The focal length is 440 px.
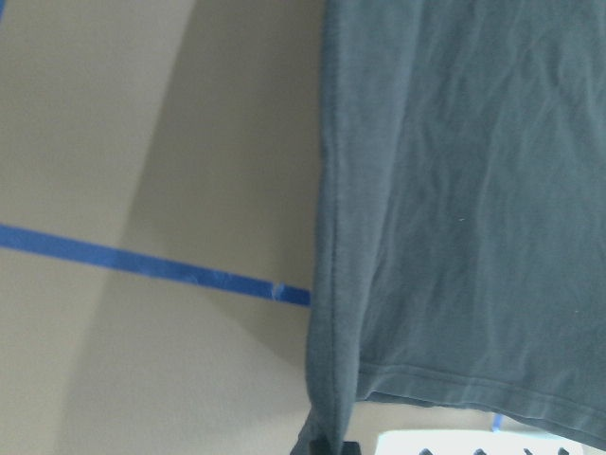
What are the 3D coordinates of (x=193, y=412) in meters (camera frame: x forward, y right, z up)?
(0.239, -0.060, -0.099)

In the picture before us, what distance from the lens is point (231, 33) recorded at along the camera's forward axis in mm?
222

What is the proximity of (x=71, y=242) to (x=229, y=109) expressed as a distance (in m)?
0.100

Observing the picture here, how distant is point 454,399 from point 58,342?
231mm

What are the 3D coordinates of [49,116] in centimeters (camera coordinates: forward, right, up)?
(19.6, -11.3, 5.1)

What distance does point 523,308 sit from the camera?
304 millimetres

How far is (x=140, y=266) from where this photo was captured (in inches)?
8.62

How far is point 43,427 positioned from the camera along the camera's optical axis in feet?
0.687

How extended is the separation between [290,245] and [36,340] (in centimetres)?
13.2

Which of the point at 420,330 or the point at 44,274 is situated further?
the point at 420,330

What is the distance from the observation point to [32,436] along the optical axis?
208 mm

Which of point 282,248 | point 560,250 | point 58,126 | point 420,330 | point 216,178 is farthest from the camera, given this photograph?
point 560,250

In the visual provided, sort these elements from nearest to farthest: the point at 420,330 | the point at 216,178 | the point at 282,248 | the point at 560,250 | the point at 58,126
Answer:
the point at 58,126 → the point at 216,178 → the point at 282,248 → the point at 420,330 → the point at 560,250

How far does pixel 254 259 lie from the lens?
0.797 ft

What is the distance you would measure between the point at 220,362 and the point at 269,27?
0.180m

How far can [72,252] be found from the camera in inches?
8.10

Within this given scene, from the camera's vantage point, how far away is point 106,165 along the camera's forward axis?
20.6cm

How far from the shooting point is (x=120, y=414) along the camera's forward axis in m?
0.224

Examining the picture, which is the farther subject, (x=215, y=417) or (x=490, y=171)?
(x=490, y=171)

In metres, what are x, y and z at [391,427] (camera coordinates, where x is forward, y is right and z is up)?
(0.276, 0.055, -0.123)

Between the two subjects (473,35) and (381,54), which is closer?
(381,54)

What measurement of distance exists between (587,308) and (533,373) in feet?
0.230

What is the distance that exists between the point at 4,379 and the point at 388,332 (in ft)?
0.648
